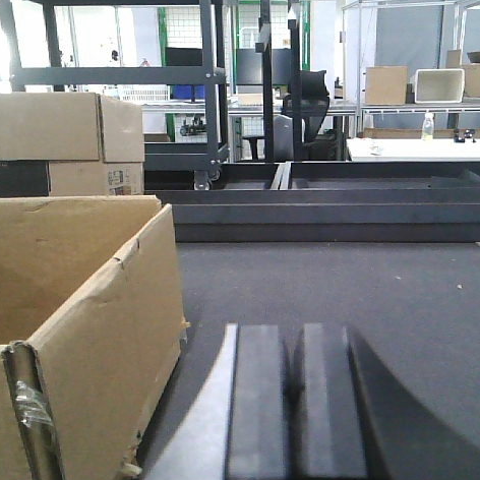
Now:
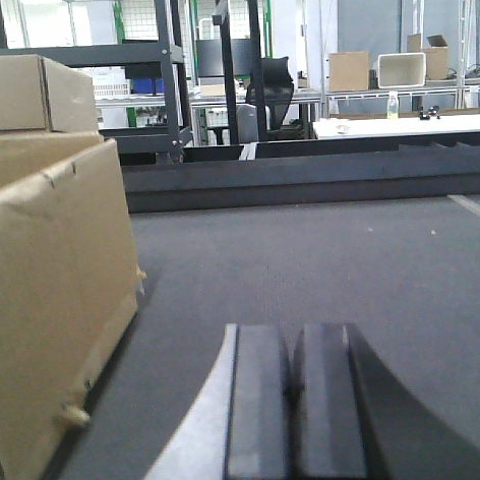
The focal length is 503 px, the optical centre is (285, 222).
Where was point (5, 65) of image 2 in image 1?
[65, 102]
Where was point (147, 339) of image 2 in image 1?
[189, 387]
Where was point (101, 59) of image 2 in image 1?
[147, 79]
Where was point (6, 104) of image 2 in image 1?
[64, 135]
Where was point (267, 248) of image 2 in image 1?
[300, 293]
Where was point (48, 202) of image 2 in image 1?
[119, 284]
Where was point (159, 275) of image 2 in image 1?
[199, 317]
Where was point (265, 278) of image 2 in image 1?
[297, 327]
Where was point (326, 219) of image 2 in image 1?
[357, 262]
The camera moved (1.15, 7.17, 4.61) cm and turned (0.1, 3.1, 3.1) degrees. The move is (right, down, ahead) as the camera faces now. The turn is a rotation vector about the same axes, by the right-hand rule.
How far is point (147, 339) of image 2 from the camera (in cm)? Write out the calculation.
In image 1: (189, 387)
Lens distortion: small
Corrected for the turn = (189, 387) rotated by (-0.1, -3.1, -3.1) degrees = (170, 396)
Parallax in y = 396 - 339 = 57 px
Pixels from centre = 396 - 222 = 174 px
Depth = (focal length * move down - pixels from centre * move ahead) / parallax = (503 * 7.17 - 174 * 4.61) / 57 = (3606.51 - 802.14) / 57 = 2804.37 / 57 = 49.2 cm
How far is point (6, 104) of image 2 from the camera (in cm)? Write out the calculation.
In image 1: (64, 135)
Lens distortion: small
Corrected for the turn = (64, 135) rotated by (-0.1, -3.1, -3.1) degrees = (26, 147)
Parallax in y = 147 - 104 = 43 px
Pixels from centre = 147 - 222 = -75 px
Depth = (focal length * move down - pixels from centre * move ahead) / parallax = (503 * 7.17 - (-75) * 4.61) / 43 = (3606.51 - (-345.75)) / 43 = 3952.26 / 43 = 91.9 cm
